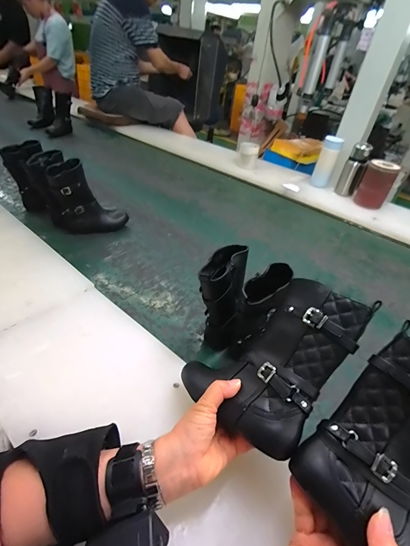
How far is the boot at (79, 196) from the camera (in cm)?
80.6
